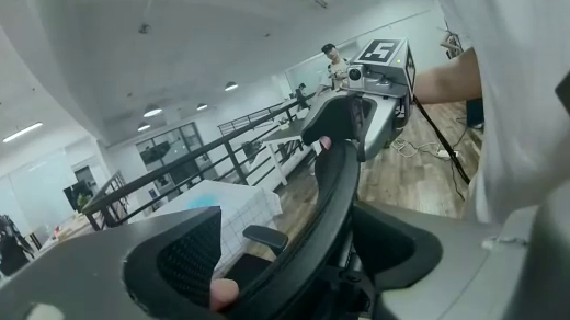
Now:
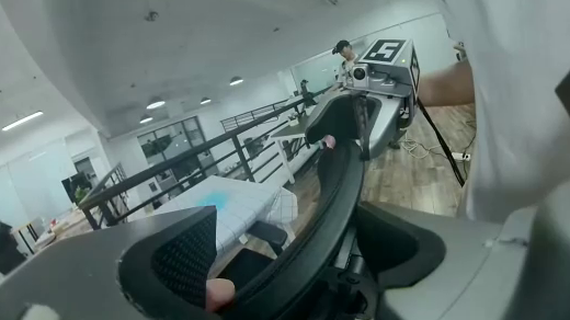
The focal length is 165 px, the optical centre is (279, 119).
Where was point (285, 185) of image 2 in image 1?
[277, 188]
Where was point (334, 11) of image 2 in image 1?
[324, 14]
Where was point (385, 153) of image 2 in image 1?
[378, 153]
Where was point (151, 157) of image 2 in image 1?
[150, 164]
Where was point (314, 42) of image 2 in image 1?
[305, 45]
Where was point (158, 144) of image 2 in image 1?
[156, 150]
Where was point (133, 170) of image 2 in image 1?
[132, 176]
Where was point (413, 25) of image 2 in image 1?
[404, 25]
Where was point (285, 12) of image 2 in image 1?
[276, 17]
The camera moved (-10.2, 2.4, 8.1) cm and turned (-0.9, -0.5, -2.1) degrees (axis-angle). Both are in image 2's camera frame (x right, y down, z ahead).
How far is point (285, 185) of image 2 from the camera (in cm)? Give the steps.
In image 1: (277, 188)
Lens distortion: small
With the camera's turn undone = (277, 188) rotated by (0.9, 0.5, 2.1) degrees = (276, 185)
Shift in x = 276 - 285 = -9 px, too small to triangulate
Depth by eye: about 210.7 cm
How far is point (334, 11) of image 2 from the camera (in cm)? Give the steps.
In image 1: (324, 14)
Lens distortion: too large to triangulate
Depth by eye: about 410.2 cm
